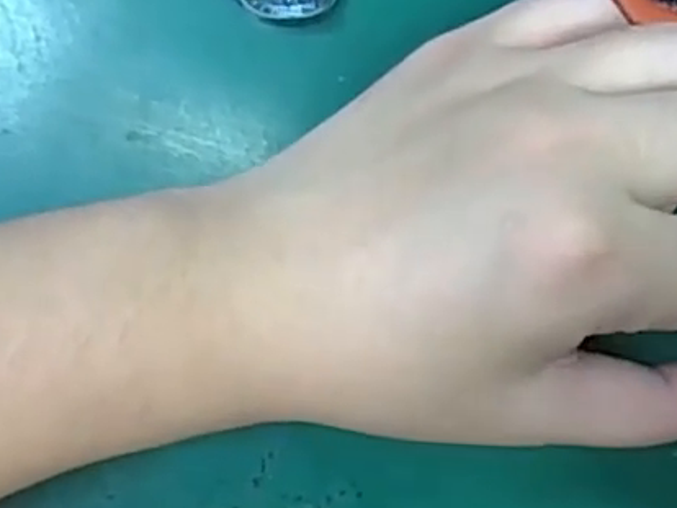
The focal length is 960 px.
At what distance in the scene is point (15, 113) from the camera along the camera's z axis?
10.29 inches

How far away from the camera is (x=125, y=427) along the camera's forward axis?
0.698ft

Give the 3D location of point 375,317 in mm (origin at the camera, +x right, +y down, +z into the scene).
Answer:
(8, 13, 198)

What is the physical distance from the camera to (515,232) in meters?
0.181

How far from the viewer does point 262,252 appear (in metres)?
0.209

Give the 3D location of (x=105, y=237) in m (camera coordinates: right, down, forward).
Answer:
(-0.052, -0.004, 0.218)

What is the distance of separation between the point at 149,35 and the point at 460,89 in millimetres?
93

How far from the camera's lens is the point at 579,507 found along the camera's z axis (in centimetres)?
27.4

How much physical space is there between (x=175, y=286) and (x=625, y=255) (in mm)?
95

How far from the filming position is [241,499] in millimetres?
271

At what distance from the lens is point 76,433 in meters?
0.211

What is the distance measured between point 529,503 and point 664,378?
66 millimetres

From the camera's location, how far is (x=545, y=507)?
273 mm

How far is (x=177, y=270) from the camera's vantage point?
21.1 cm

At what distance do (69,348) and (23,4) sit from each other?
10.4 cm

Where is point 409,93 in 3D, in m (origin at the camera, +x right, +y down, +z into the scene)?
(0.016, -0.037, 0.218)

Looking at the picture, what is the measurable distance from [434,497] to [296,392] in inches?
3.24

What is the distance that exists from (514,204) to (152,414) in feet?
0.299
